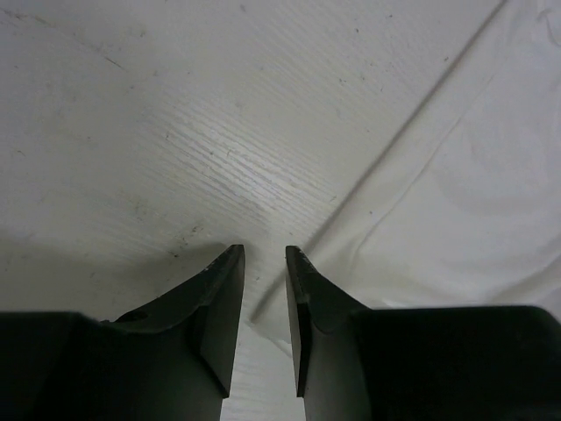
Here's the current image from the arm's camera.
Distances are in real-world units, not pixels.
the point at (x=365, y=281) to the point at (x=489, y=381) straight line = 18 centimeters
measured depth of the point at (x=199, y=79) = 14 centimeters
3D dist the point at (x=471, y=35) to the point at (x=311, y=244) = 19 centimeters
